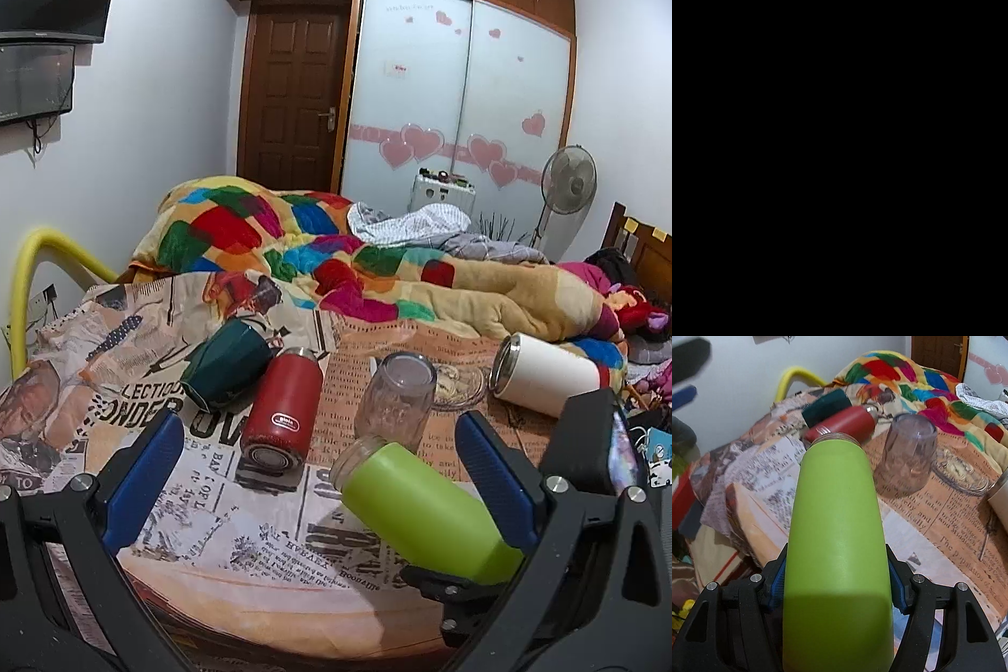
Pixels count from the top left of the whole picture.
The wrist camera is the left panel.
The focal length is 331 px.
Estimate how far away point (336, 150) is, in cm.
188.2
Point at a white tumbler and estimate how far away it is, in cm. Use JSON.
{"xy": [546, 374], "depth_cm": 30.4}
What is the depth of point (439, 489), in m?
0.18
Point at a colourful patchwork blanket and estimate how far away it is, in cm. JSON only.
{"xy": [318, 248], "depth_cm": 86.7}
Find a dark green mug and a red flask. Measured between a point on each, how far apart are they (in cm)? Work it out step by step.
Dark green mug: at (225, 364), depth ≈ 31.3 cm
Red flask: at (284, 410), depth ≈ 27.2 cm
Gap in the image plane ≈ 7.0 cm
Depth gap = 31.3 - 27.2 = 4.1 cm
Distance = √(gap in the image plane² + depth gap²) = √(7.0² + 4.1²) = 8.1 cm
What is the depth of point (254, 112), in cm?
234.6
